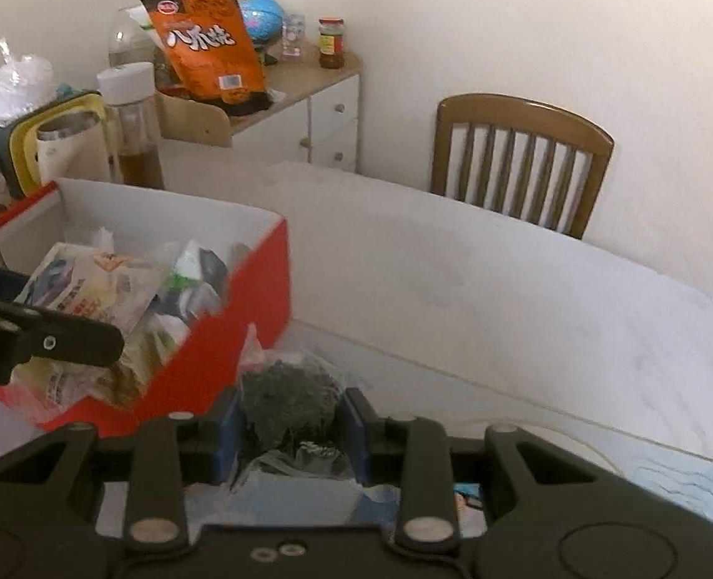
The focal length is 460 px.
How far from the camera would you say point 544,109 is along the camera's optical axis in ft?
3.115

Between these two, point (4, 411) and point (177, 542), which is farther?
point (4, 411)

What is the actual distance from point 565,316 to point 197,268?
0.355 meters

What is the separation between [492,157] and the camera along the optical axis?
3.552ft

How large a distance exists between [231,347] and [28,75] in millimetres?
481

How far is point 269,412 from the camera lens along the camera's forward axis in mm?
120

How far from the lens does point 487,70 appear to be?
1.006 meters

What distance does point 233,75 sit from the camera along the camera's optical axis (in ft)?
2.288

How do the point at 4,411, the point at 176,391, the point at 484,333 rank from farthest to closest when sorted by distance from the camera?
the point at 484,333
the point at 4,411
the point at 176,391

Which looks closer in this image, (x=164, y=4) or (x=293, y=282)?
(x=293, y=282)

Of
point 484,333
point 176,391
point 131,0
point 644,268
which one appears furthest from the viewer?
point 131,0

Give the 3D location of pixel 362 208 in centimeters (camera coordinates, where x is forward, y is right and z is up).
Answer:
(58.0, 0.8, 10.1)

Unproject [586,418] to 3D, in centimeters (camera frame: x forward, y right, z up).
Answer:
(34.7, 19.5, -10.5)

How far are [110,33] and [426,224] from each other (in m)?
0.717

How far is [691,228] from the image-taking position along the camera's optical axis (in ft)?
3.169

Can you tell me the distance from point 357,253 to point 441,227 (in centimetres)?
11.6

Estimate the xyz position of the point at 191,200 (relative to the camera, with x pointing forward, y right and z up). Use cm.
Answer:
(37.0, -13.6, 7.5)

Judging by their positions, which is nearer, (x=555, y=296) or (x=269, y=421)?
(x=269, y=421)

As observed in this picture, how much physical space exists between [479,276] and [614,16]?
0.805 m

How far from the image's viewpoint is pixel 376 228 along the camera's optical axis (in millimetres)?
548

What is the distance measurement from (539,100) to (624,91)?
21.7 centimetres

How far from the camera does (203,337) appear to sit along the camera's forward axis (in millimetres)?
263

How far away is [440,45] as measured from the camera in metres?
1.015
